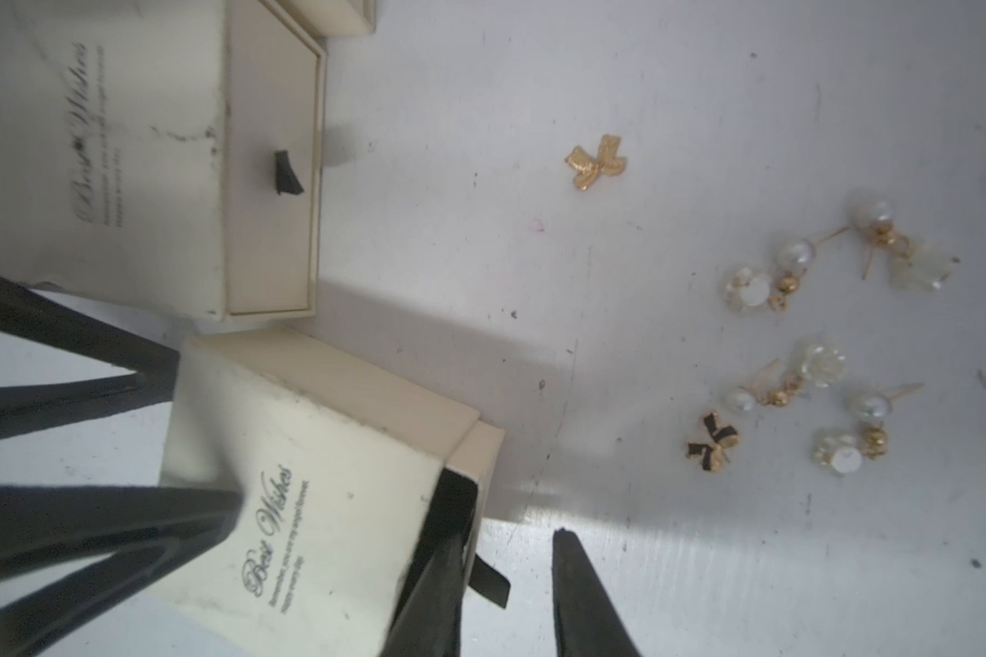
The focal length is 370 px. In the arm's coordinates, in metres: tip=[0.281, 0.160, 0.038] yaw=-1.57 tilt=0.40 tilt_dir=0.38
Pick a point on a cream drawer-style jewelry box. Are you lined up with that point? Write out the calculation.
Cream drawer-style jewelry box: pixel (305, 483)
Spot straight below the gripper: (501, 493)
Gap right in the image ≈ -0.047 m
Gap up in the image ≈ 0.016 m
Image right, in the arm's axes = (cos(yaw), sin(yaw)) = (cos(-1.57), sin(-1.57)) = (0.001, -1.000)
Image up, in the arm's axes = (-sin(yaw), cos(yaw)) = (1.000, 0.001)
Move = gap right × image right + gap up × image up = -0.047 × (0.001, -1.000) + 0.016 × (1.000, 0.001) = (0.016, 0.047) m
New position = tip + move = (0.281, 0.160) + (0.016, 0.047) = (0.297, 0.207) m
Distance to move = √(0.016² + 0.047²) = 0.050 m
Lined up (within 0.02 m)? 0.050 ≥ 0.02, so no
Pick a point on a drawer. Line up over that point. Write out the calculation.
Drawer: pixel (489, 444)
Spot straight below the gripper: (501, 493)
Gap right in the image ≈ -0.002 m
Gap up in the image ≈ 0.021 m
Image right, in the arm's axes = (cos(yaw), sin(yaw)) = (cos(-1.57), sin(-1.57)) = (0.001, -1.000)
Image up, in the arm's axes = (-sin(yaw), cos(yaw)) = (1.000, 0.001)
Move = gap right × image right + gap up × image up = -0.002 × (0.001, -1.000) + 0.021 × (1.000, 0.001) = (0.021, 0.002) m
New position = tip + move = (0.281, 0.160) + (0.021, 0.002) = (0.302, 0.162) m
Distance to move = √(0.021² + 0.002²) = 0.021 m
Lined up to begin with (within 0.02 m)? 0.021 ≥ 0.02, so no
